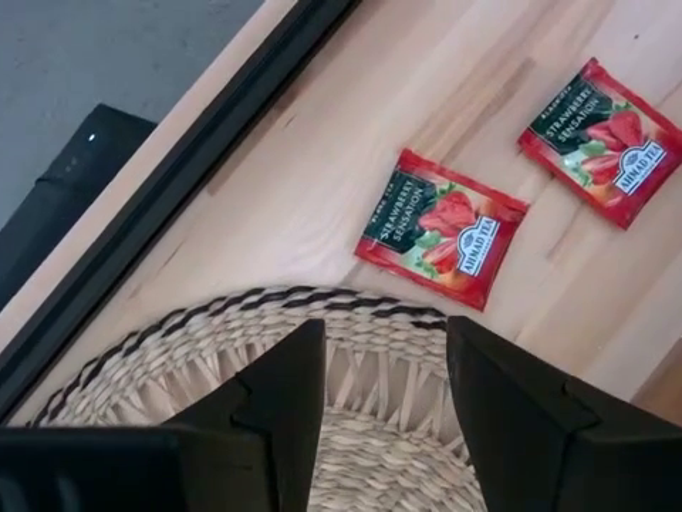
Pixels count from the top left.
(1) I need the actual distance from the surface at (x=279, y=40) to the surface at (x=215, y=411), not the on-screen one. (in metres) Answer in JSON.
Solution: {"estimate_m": 0.231}
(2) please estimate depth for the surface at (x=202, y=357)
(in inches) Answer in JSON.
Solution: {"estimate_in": 9.7}
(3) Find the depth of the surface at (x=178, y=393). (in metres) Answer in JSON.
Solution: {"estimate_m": 0.247}
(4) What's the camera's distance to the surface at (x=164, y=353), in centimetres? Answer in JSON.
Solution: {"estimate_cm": 24.9}
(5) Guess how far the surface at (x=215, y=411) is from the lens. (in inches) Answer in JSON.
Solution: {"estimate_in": 2.5}
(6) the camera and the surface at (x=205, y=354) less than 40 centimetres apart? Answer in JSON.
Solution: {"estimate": true}
